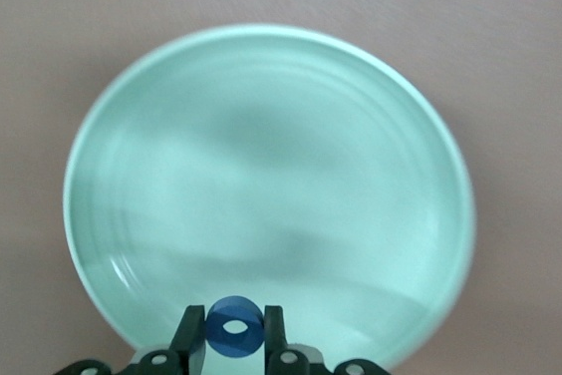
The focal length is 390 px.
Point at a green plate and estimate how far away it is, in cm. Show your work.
Pixel: (261, 163)
Edges: (67, 172), (473, 214)
Apparent span = sqrt((473 - 67)^2 + (214 - 172)^2) = 408 px
Physical span: about 18.9 cm
Depth = focal length * physical span / apparent span = 390 * 18.9 / 408 = 18.1 cm
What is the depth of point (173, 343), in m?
0.129
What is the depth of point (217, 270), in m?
0.217
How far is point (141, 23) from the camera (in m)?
0.180
